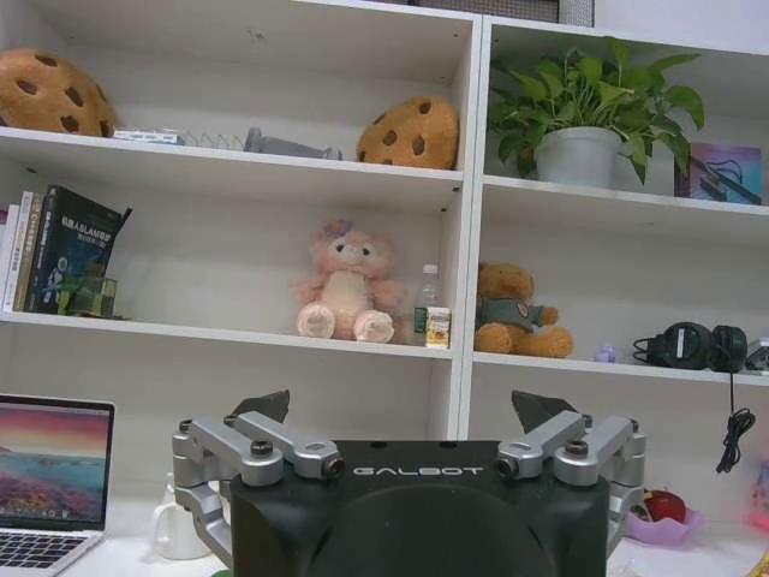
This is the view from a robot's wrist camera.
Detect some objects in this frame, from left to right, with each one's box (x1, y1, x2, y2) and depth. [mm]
- silver laptop: [0, 395, 114, 577], 721 mm
- cookie shaped pillow: [0, 49, 117, 137], 923 mm
- book: [13, 194, 44, 311], 911 mm
- book: [25, 185, 123, 314], 984 mm
- white mug: [150, 494, 210, 560], 683 mm
- pink plush toy: [296, 220, 405, 343], 971 mm
- cookie shaped pillow: [357, 97, 459, 169], 1000 mm
- plastic bottle: [413, 264, 440, 346], 997 mm
- brown teddy bear: [475, 263, 573, 358], 997 mm
- potted green plant: [489, 37, 704, 188], 946 mm
- purple bowl: [627, 508, 705, 546], 894 mm
- black headphones: [633, 322, 747, 374], 945 mm
- red apple: [645, 490, 686, 523], 956 mm
- purple box: [675, 143, 763, 206], 1028 mm

